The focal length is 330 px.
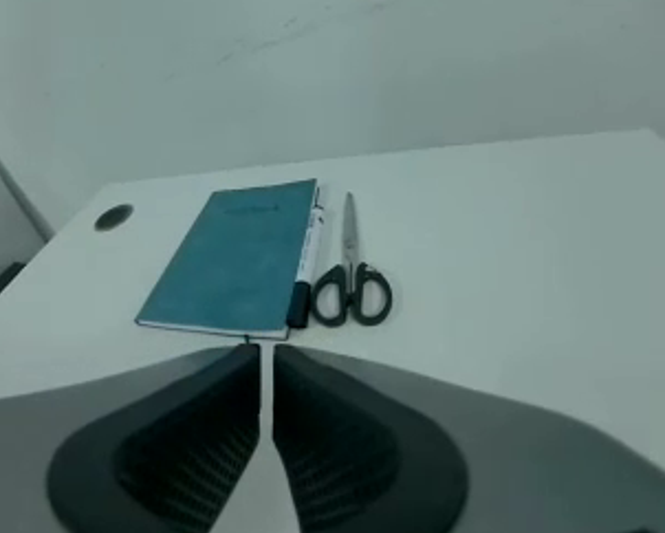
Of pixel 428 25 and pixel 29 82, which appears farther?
pixel 29 82

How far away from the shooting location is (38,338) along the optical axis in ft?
0.95

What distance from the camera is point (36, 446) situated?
4.3cm

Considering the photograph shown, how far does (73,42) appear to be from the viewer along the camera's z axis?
0.49 meters

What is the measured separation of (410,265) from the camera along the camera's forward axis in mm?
301

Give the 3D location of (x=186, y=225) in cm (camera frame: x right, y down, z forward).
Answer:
(-18.6, -4.7, 39.6)

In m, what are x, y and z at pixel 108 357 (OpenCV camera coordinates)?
(-0.199, 0.095, 0.270)

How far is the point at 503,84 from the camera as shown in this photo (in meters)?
0.51

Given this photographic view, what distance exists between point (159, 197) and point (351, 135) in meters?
0.37

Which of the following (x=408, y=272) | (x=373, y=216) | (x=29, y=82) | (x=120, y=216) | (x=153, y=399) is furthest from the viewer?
(x=29, y=82)

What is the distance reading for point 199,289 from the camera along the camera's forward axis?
0.30 meters

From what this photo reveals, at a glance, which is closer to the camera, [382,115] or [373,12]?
[373,12]

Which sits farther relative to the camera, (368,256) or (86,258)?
(86,258)

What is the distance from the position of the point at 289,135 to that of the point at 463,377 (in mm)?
547

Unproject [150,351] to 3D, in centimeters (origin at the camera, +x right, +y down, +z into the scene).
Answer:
(-15.6, 8.2, 27.2)

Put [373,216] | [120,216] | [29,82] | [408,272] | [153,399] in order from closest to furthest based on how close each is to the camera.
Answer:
[153,399] < [408,272] < [373,216] < [120,216] < [29,82]

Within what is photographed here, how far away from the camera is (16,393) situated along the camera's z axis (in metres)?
0.24

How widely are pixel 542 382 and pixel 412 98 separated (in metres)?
0.50

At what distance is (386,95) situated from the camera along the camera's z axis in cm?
55.0

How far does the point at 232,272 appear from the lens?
312 mm

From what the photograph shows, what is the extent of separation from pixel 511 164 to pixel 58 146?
42.24 inches

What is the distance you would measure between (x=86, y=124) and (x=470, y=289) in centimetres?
90.1

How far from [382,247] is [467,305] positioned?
3.73 inches
